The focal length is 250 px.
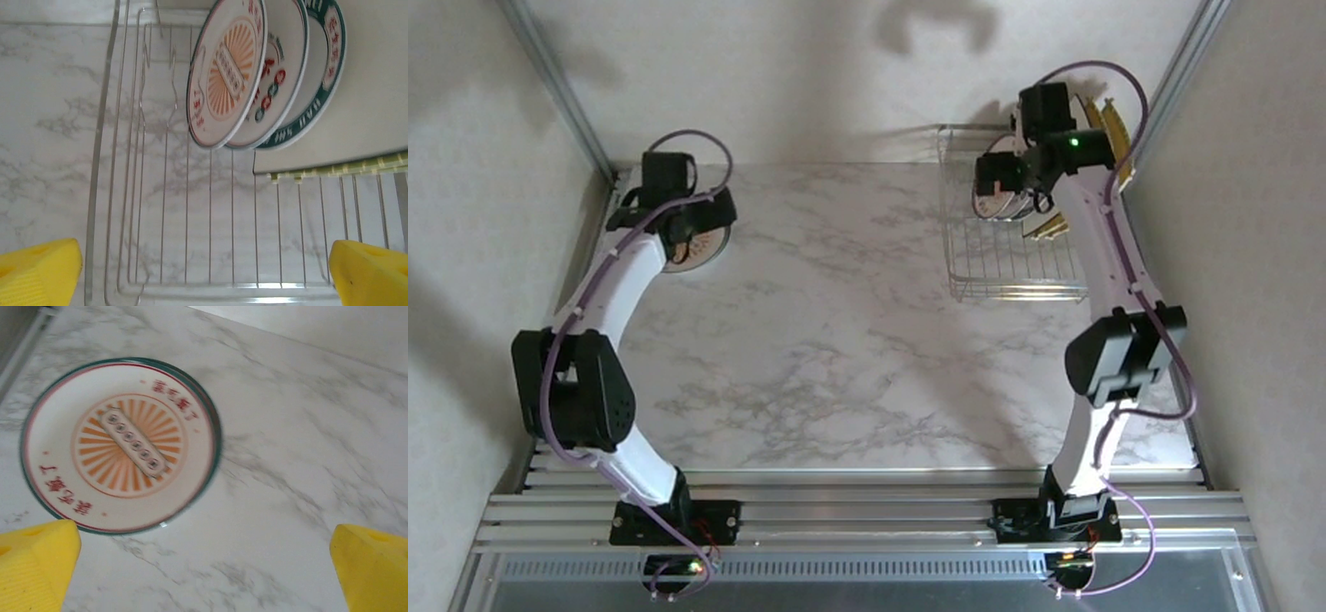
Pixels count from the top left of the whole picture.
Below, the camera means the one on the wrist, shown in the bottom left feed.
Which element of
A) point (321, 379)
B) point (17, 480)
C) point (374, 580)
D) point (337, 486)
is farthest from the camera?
point (321, 379)

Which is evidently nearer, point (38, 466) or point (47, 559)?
point (47, 559)

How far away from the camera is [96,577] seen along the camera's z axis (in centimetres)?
25.2

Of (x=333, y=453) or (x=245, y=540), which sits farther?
(x=333, y=453)

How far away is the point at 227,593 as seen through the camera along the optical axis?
0.862 feet

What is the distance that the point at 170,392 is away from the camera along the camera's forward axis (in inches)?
11.57

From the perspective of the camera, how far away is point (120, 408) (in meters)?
0.292

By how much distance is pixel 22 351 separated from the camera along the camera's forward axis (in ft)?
1.059

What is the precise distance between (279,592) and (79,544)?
0.796ft

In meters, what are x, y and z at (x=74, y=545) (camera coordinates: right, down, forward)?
(-0.048, 0.032, 0.092)

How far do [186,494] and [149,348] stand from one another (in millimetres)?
206

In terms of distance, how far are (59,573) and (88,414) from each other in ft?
0.793

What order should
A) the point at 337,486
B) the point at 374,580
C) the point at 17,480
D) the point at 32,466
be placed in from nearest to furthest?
the point at 374,580 < the point at 32,466 < the point at 17,480 < the point at 337,486

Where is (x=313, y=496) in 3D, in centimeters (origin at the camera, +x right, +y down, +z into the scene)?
(13.4, 4.5, 30.5)

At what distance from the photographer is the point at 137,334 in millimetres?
339

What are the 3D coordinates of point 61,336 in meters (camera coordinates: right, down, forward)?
(-0.187, -0.161, 0.324)

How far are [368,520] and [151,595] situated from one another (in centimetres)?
26.8

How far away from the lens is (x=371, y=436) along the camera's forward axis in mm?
339

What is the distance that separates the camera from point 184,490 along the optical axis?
266mm

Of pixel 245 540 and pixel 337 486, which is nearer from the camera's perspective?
pixel 245 540

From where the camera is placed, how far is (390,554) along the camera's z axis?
0.069 meters

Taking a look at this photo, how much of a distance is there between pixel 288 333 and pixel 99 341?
0.266 meters

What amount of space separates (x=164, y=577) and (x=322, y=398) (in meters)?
0.305
